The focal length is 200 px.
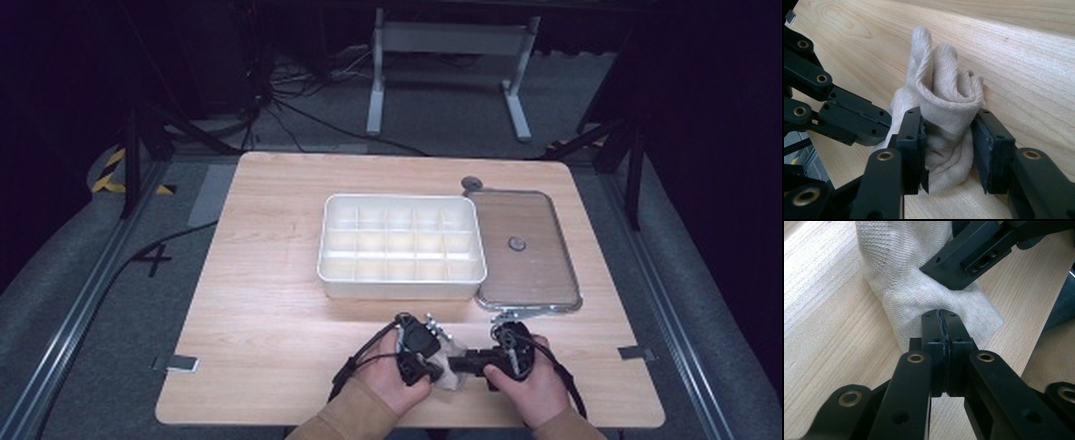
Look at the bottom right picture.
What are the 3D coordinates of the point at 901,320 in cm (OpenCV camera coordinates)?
(-1.4, -0.5, 9.8)

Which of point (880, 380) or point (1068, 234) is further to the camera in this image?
point (1068, 234)

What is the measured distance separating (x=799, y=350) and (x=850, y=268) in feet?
0.176

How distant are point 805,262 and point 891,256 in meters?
0.056

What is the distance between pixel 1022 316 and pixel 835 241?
0.136m

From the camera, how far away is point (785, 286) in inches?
4.08

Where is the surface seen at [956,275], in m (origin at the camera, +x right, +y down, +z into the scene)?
(0.015, -0.031, 0.111)

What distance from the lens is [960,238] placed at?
10.0cm

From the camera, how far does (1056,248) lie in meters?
0.168

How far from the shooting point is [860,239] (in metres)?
0.081

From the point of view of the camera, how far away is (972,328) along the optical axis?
0.354ft

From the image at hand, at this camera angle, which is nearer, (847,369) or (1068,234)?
(847,369)

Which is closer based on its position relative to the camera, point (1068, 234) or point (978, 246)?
point (978, 246)

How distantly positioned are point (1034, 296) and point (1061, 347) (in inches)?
2.65

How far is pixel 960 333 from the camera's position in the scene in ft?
0.263

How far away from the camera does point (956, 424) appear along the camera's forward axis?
4.82 inches

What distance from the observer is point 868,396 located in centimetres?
5.9

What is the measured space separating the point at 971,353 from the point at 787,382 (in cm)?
9.4

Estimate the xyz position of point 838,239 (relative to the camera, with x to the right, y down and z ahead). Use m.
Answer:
(-0.054, -0.054, 0.116)

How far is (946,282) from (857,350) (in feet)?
0.205

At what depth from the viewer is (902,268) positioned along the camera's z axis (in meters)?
0.101
